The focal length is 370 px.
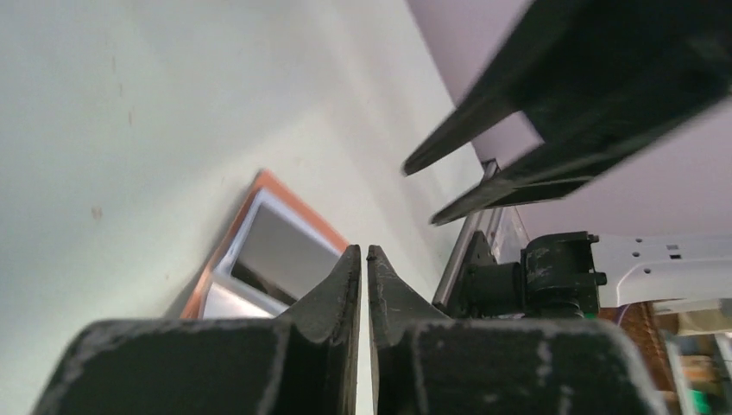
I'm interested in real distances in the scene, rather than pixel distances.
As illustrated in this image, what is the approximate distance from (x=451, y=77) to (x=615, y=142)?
547 mm

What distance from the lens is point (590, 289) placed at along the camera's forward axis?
360 millimetres

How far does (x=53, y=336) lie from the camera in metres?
0.157

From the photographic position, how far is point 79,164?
0.179 meters

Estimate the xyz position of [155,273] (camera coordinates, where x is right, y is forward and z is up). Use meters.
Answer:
(-0.112, 0.195, -0.034)

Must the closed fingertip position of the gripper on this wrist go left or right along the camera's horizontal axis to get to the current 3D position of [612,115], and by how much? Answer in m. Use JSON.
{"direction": "right", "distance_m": 0.093}

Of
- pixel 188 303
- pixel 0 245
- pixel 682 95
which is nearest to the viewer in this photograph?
pixel 682 95

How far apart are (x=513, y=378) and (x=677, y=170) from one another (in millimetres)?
739

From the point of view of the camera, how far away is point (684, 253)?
338 mm

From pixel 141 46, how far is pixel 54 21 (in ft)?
0.131

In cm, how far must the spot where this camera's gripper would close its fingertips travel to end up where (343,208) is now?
18.0

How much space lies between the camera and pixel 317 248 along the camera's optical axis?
273mm

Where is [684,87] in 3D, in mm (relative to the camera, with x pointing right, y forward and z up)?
(104, 121, 40)

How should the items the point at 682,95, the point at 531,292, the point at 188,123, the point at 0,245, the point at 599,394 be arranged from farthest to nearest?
the point at 531,292 → the point at 188,123 → the point at 0,245 → the point at 682,95 → the point at 599,394

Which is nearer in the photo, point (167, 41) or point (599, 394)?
point (599, 394)

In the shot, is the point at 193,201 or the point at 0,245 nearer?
the point at 0,245

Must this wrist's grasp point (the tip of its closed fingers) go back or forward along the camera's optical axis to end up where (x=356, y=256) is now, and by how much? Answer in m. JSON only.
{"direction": "back", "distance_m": 0.022}

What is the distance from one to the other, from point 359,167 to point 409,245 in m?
0.103

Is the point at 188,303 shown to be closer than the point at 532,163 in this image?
No

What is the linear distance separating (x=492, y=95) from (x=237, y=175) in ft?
0.554

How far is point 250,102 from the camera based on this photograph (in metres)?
0.273

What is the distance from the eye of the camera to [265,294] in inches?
9.04

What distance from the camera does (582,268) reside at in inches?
14.61

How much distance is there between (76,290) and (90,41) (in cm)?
13.0

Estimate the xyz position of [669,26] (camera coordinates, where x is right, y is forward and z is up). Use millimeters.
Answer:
(103, 126, 62)

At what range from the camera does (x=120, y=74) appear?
204 mm

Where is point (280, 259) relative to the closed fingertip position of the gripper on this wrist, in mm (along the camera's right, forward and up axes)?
(-56, 95, -16)
